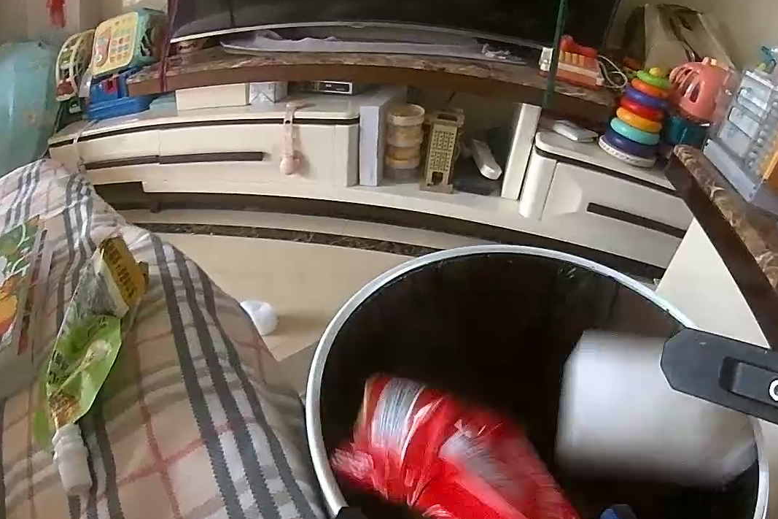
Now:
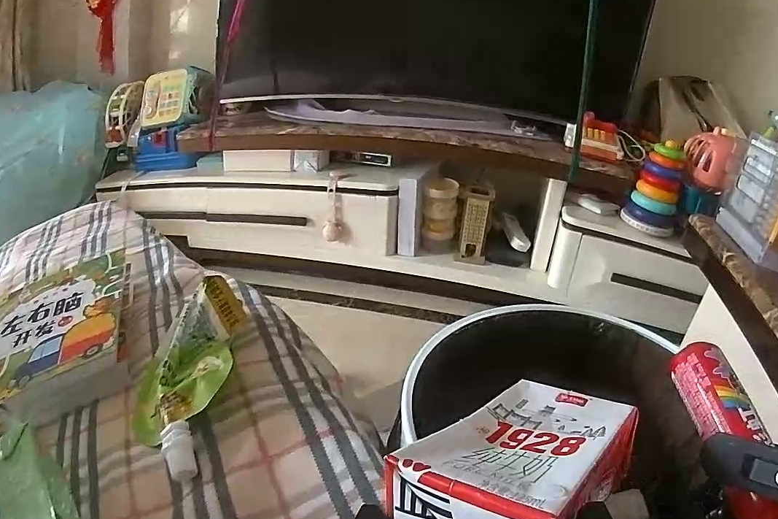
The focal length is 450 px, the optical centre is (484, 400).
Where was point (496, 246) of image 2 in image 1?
[465, 173]
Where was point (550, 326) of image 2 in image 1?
[510, 272]
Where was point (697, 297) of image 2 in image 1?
[680, 231]
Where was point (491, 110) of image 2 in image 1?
[459, 33]
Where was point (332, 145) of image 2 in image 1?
[290, 75]
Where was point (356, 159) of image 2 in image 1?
[315, 88]
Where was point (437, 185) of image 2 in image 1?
[401, 111]
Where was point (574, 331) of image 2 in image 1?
[540, 278]
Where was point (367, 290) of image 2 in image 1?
[327, 223]
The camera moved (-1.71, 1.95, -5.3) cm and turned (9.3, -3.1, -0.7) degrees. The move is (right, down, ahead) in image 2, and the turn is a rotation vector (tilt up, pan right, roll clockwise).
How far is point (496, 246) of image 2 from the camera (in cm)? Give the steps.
In image 1: (465, 173)
Lens distortion: too large to triangulate
Depth by eye ~ 119.0 cm
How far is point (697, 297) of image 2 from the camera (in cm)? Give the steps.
In image 1: (680, 231)
Lens distortion: too large to triangulate
Depth by eye ~ 106.1 cm
